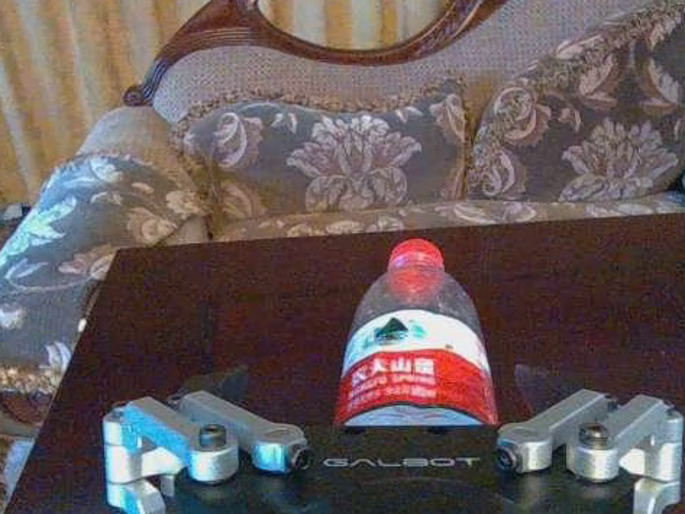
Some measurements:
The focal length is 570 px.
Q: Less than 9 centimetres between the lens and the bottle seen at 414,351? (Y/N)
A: N
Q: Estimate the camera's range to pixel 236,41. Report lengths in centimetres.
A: 142.6 centimetres
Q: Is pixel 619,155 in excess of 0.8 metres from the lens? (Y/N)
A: Y
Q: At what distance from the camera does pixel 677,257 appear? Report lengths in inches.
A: 15.8 inches
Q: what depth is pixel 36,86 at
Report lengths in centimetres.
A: 193.1 centimetres
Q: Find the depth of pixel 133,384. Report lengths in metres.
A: 0.309 metres
